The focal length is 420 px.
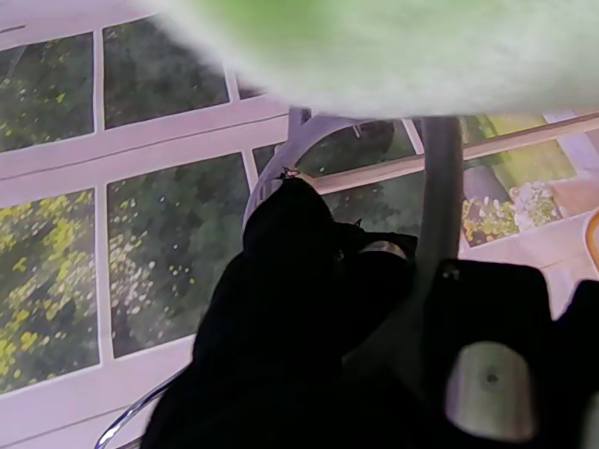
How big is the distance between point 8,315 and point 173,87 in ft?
1.167

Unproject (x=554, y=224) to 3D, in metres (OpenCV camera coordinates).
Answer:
(0.320, 0.000, 0.494)

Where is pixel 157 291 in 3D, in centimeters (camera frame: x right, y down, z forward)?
(-15.8, 7.5, 49.7)

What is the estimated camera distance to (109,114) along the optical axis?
0.617 meters

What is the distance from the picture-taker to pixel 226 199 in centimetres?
53.7

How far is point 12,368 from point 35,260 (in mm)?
122

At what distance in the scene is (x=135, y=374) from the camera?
0.461 m

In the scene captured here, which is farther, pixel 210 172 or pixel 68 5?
pixel 68 5

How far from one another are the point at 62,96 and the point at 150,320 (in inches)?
14.73

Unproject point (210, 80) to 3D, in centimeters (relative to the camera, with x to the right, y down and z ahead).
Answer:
(-12.8, -21.2, 62.5)

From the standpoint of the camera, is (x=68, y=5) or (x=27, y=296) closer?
(x=27, y=296)

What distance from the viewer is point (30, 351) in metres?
0.481

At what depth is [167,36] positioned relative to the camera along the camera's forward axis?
673 millimetres

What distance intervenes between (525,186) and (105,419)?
0.547 meters

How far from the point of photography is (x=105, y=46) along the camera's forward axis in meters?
0.674

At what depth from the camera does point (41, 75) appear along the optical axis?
0.659m

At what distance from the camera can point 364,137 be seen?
0.550m

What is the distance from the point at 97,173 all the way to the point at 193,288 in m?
0.217

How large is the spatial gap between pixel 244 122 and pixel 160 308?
10.49 inches

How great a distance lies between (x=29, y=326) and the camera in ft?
1.618
